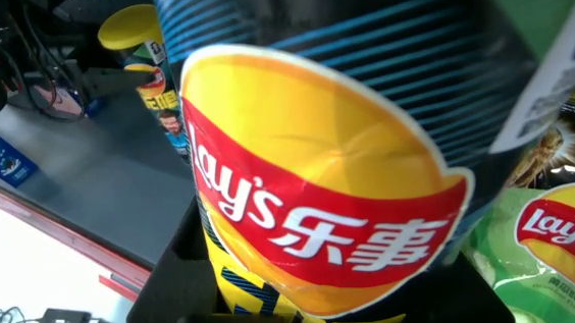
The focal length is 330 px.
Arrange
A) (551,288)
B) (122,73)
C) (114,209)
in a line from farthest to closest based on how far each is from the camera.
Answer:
(114,209)
(122,73)
(551,288)

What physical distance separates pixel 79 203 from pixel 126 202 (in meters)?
0.08

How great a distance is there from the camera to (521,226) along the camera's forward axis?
22.0 centimetres

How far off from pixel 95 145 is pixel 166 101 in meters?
0.24

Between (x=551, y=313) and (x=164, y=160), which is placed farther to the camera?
(x=164, y=160)

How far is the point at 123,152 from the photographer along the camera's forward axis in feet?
1.65

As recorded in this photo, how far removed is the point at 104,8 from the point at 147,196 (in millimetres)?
307

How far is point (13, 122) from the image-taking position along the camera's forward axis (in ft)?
1.93

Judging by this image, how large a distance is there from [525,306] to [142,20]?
397 millimetres

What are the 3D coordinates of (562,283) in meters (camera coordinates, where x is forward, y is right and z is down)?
(0.221, 0.180, 0.080)

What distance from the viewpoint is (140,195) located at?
45.1cm

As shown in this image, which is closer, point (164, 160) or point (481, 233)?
point (481, 233)

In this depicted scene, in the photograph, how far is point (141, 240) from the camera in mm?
408

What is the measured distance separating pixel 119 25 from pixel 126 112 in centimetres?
25.9

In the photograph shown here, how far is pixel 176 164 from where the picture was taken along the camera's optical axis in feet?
1.55

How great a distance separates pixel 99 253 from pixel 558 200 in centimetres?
47.1

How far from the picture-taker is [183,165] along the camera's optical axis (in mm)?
470

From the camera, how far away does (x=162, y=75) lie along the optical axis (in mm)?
336

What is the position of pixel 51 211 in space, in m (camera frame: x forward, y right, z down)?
(0.461, -0.339, 0.072)

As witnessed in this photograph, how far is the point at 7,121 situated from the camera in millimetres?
592

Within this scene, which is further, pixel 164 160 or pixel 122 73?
pixel 164 160

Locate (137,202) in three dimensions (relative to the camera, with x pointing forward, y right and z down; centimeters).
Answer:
(44.5, -20.6, 5.5)

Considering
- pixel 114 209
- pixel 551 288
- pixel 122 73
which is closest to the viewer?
pixel 551 288
